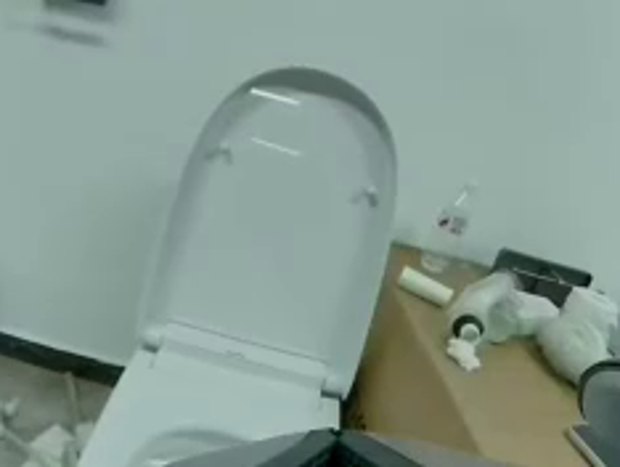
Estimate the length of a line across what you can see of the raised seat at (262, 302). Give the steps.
Actual size: about 38.9 cm
Edge pixels: (151, 263), (364, 339)
Size in the image = sqrt((364 - 151)^2 + (339 - 263)^2) = 226 px
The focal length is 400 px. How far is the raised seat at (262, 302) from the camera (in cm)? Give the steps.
Distance = focal length * actual size / size in the image = 400 * 38.9 / 226 = 68.8 cm
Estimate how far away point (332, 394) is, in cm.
69.2
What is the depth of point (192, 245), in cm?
66.5
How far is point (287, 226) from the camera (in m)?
0.679
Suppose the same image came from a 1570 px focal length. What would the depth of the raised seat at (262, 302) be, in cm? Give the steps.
Distance = focal length * actual size / size in the image = 1570 * 38.9 / 226 = 270.2 cm
